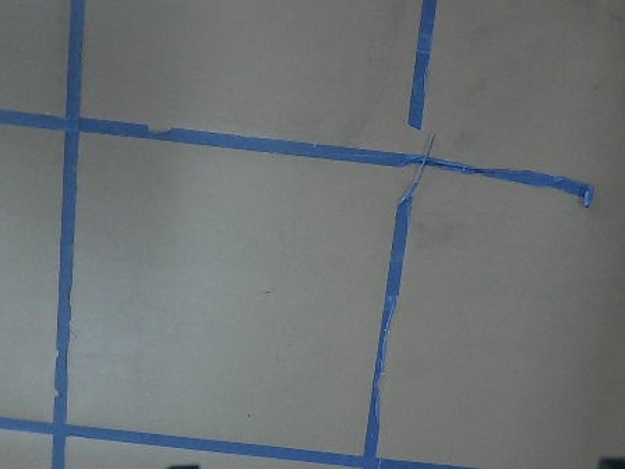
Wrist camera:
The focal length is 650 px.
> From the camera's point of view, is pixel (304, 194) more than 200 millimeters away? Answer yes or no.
yes
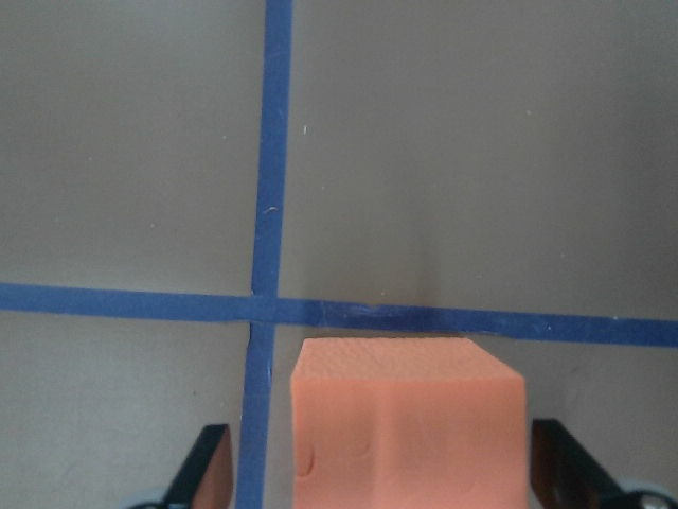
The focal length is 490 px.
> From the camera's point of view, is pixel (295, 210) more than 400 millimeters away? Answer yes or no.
no
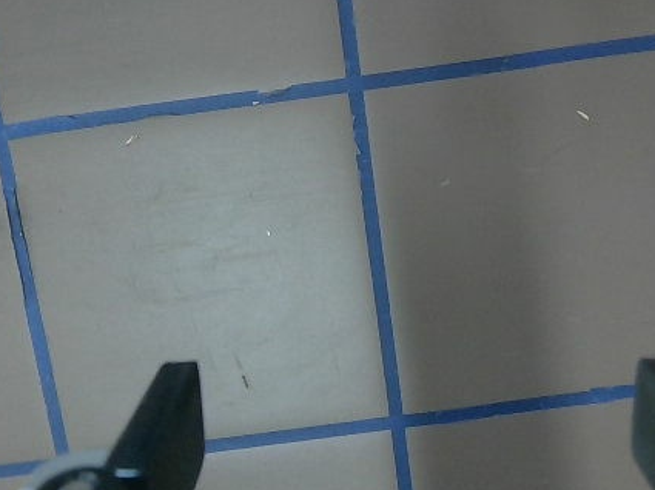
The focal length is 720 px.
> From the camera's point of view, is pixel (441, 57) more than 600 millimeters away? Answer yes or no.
no
